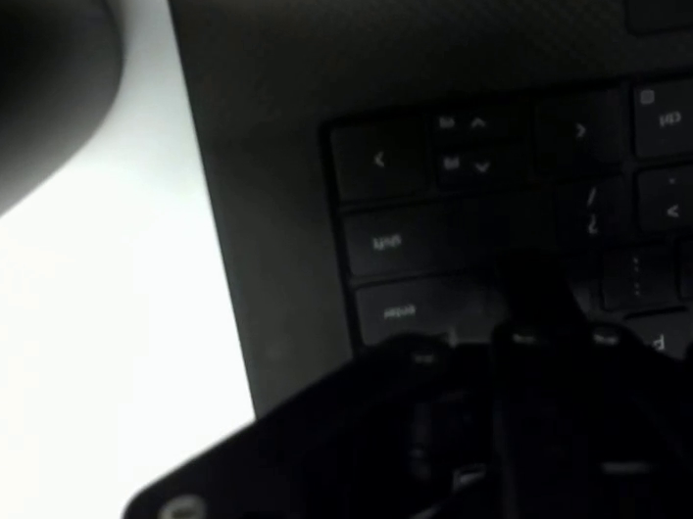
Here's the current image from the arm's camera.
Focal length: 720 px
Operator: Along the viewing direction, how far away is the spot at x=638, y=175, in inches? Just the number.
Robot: 6.5
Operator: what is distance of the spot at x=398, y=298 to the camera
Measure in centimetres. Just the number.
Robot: 17.2
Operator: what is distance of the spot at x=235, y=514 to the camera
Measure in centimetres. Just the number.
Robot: 8.8
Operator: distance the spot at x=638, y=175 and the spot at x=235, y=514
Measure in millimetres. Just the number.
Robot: 122
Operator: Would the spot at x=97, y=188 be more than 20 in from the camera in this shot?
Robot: nope
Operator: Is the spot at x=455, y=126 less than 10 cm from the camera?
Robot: nope
